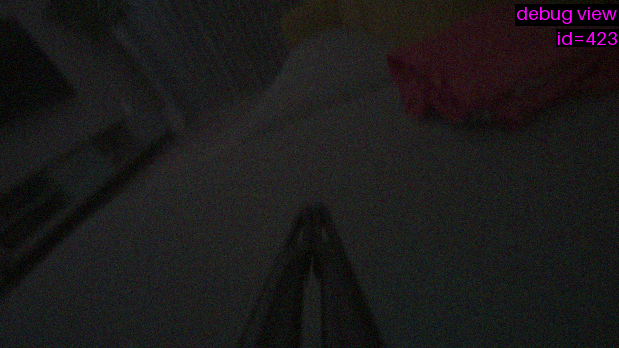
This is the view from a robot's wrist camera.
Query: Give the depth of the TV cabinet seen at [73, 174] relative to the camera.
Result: Close to 1764 mm.
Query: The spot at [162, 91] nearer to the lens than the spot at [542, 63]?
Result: no
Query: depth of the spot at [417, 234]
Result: It's roughly 163 mm from the lens.
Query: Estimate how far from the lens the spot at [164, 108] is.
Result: I'd estimate 2953 mm.
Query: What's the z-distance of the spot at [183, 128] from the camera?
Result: About 3169 mm.
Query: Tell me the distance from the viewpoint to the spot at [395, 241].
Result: Around 166 mm.
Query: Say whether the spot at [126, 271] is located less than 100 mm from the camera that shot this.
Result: no
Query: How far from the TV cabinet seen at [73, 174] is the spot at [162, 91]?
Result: It's about 2115 mm.
